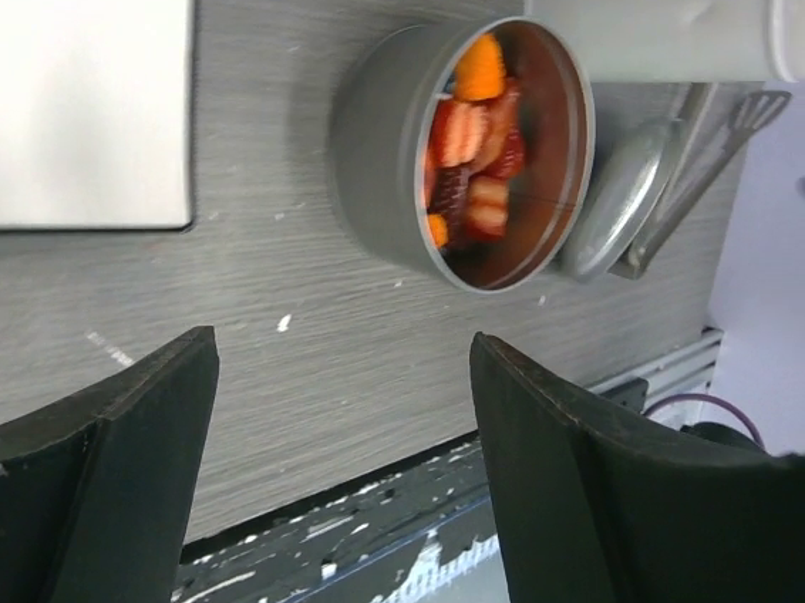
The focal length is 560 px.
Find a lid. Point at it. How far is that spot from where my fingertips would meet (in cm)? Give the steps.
Where the fingertips would meet: pixel (341, 340), depth ≈ 14.9 cm
Lid: pixel (629, 185), depth ≈ 40.8 cm
Ahead = object depth − fingertip depth = 40.8 − 14.9 = 25.9 cm
Right of the fingertips ≈ 20.8 cm
Down from the fingertips ≈ -8.4 cm
Total distance = √(ahead² + right² + down²) = √(25.9² + 20.8² + (-8.4)²) = 34.3 cm
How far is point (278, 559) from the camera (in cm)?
33.3
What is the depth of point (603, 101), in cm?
42.0
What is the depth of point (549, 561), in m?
0.090
